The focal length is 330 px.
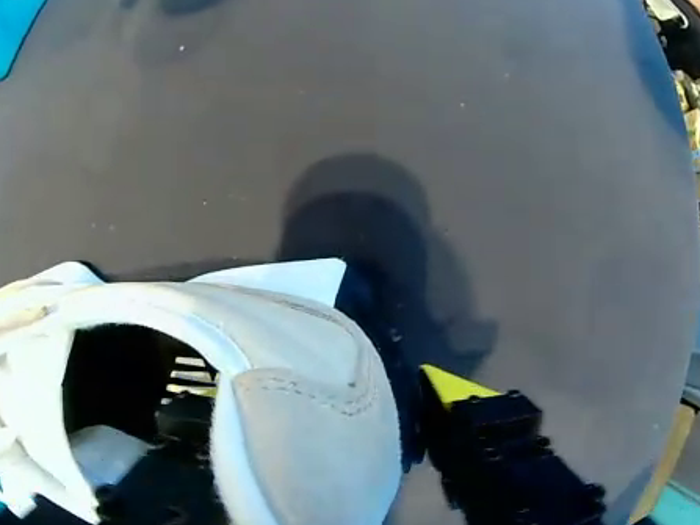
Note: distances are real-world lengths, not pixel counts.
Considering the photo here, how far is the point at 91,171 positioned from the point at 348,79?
16.0 cm

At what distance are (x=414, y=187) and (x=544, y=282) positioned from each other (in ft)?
0.283

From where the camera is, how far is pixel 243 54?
0.496 feet

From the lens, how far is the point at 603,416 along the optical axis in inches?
6.08

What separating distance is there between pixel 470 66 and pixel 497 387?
0.176m

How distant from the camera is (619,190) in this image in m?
0.155

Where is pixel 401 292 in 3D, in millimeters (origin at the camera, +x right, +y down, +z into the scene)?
(24, 14, 152)

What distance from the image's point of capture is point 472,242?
15.3cm

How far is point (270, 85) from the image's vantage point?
151mm

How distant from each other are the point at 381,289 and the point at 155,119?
15.3 cm

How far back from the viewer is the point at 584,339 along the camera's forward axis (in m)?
0.154

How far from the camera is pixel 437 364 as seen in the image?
15.2 centimetres

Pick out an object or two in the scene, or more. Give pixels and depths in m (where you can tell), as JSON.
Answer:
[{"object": "table", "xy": [370, 47], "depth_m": 0.153}, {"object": "shoe", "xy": [309, 461]}]

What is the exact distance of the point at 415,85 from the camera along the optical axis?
153mm

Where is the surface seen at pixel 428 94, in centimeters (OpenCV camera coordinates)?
(4.1, -8.7, 15.3)
